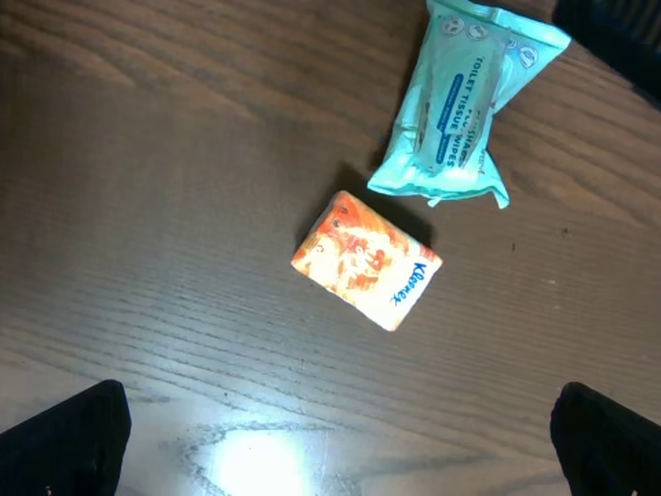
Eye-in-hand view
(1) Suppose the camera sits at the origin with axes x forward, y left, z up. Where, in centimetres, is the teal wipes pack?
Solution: (24.2, -8.2, 10.9)
